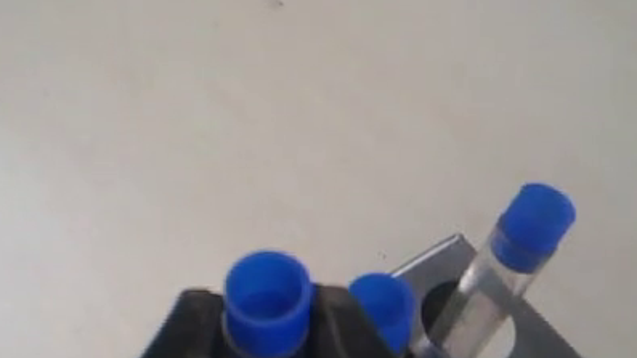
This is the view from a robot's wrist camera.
Does the blue-capped tube @ (525, 238) have a width larger than 3 centimetres?
[1] Yes
[2] No
2
